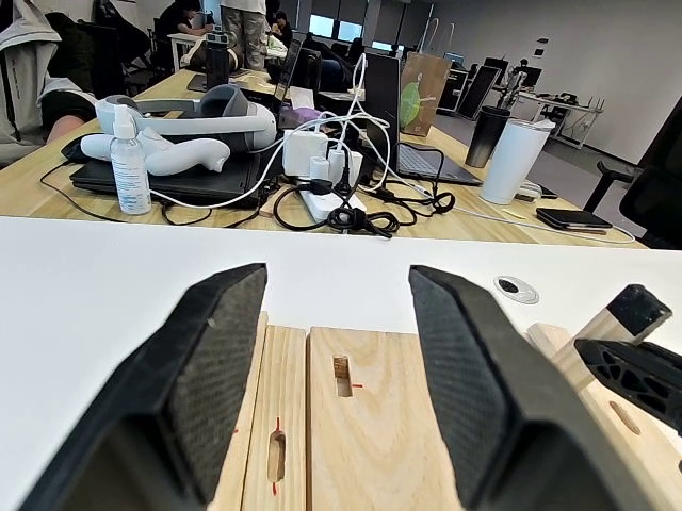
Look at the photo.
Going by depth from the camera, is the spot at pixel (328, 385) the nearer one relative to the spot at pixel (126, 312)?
yep
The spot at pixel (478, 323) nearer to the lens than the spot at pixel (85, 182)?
yep
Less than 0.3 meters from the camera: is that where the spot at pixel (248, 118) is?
nope
